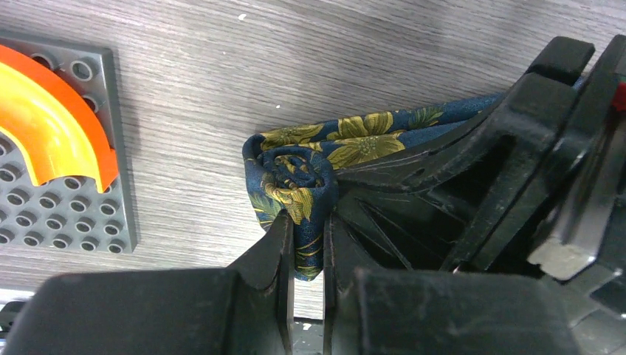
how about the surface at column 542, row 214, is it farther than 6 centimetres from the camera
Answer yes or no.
Yes

